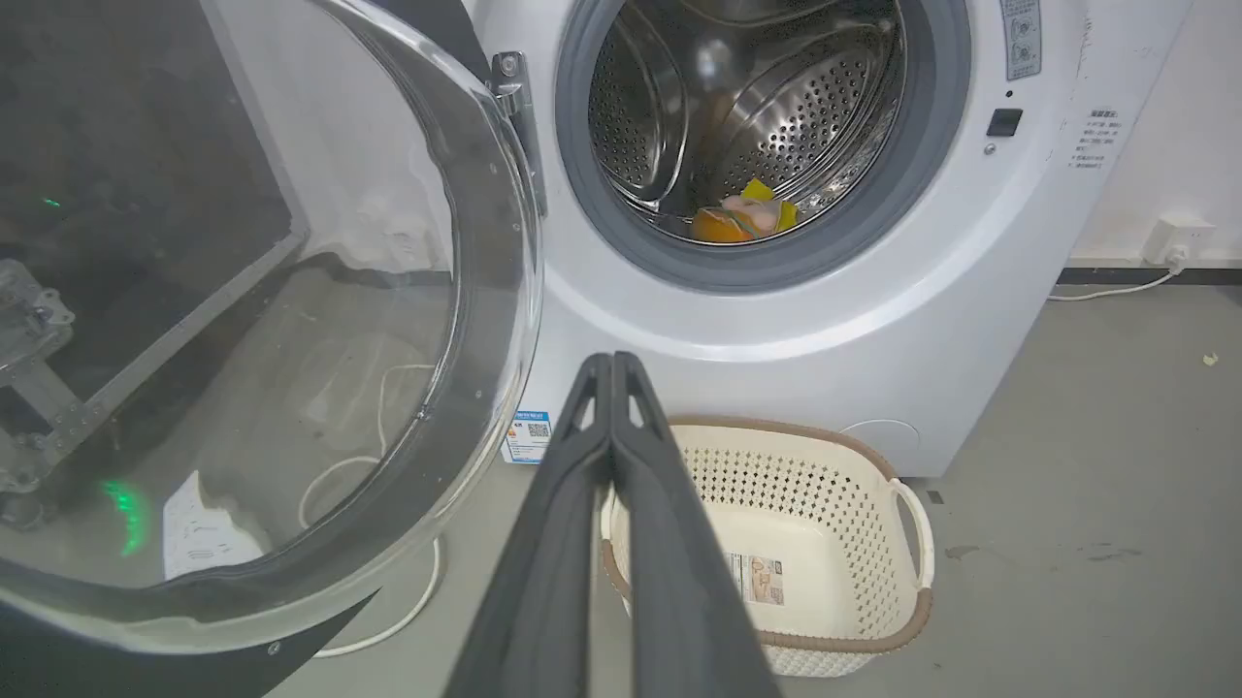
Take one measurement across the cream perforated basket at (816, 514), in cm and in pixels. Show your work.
True size ≈ 24.9 cm
Edge pixels: (778, 423), (875, 655)
Size in pixels = √((875 - 778)² + (655 - 423)²) = 251 px
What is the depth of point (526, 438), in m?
0.66
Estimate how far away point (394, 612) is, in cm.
57.1
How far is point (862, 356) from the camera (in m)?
0.52
